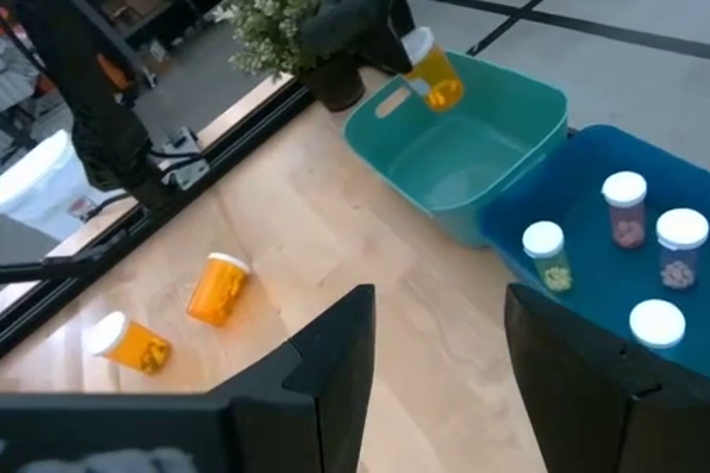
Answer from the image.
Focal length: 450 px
Question: Which side of the white cap at (656, 316), left or right as the camera sees it, would you poke so that it slides closer to the translucent orange medicine bottle at (436, 81)?
Answer: Right.

Question: Which way could the translucent orange medicine bottle at (436, 81) slide in the image and risk hitting the white cap at (656, 316), left or right?
Answer: Right.

